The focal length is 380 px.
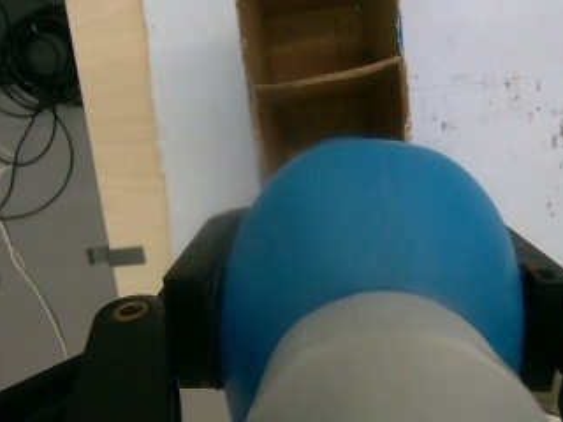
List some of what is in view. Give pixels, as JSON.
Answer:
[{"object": "cardboard divider", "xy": [328, 74]}]

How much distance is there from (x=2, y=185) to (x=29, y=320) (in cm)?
41.6

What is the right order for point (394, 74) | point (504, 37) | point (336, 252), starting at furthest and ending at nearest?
point (504, 37) > point (394, 74) > point (336, 252)

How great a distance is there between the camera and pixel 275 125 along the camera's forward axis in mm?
340

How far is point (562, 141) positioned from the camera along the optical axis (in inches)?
14.76

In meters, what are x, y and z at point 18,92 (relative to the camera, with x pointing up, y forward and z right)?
(0.328, 1.112, -0.722)

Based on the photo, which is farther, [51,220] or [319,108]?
[51,220]

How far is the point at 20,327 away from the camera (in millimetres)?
1235

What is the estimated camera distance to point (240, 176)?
422 mm

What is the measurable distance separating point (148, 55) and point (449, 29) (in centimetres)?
31.8

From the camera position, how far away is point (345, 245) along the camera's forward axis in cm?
6.9

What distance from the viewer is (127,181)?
17.80 inches

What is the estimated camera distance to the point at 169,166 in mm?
432

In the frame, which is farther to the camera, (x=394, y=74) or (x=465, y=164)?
(x=465, y=164)

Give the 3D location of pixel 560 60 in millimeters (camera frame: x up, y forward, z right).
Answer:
(154, 365, 285)

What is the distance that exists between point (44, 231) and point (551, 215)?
49.86 inches

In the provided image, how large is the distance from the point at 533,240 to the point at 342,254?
417 mm

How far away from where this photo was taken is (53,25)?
3.498ft
